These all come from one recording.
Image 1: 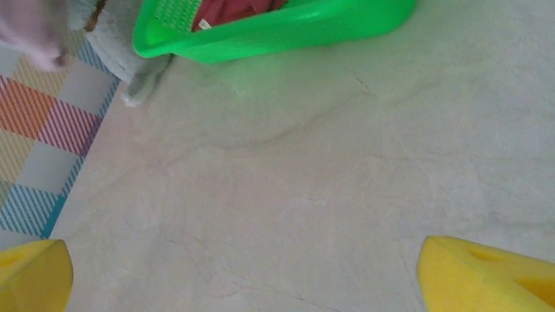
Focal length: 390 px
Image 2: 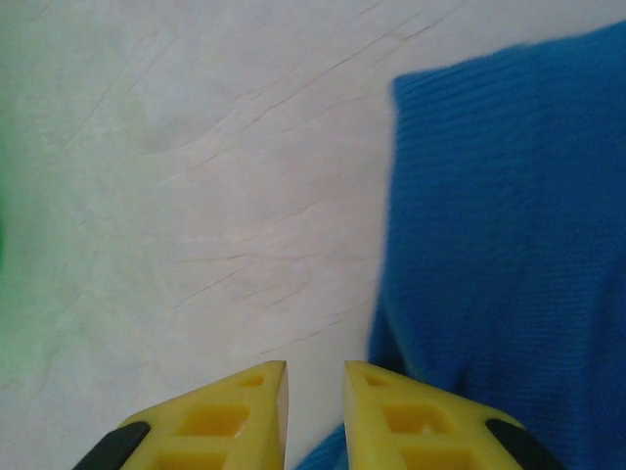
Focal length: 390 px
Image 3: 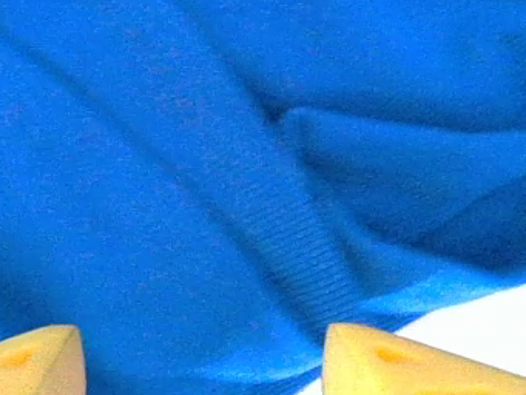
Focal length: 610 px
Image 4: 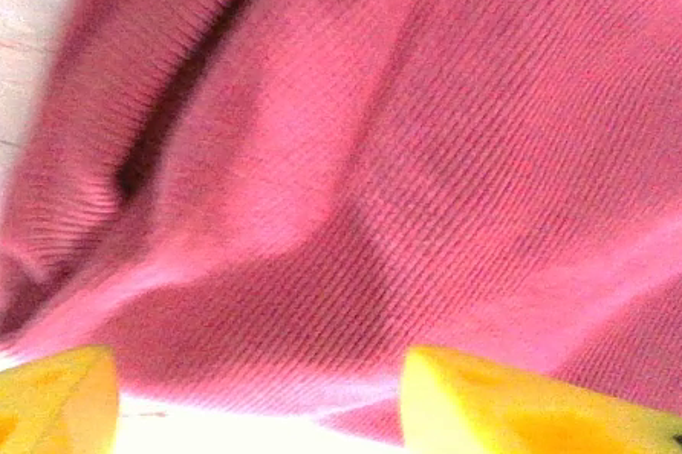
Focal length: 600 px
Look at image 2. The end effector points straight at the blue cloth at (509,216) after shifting 4.4 cm to the right and 3.8 cm up.
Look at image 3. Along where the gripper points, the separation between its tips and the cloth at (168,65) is 7.9 cm.
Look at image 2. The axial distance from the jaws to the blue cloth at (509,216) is 1.3 cm.
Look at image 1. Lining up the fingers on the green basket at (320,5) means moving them 5.8 cm to the right and 2.0 cm up.
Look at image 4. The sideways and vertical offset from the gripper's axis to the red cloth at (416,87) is 3.0 cm to the right and 3.3 cm up.
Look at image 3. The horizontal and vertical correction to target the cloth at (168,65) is 0.8 cm to the left and 1.8 cm up.
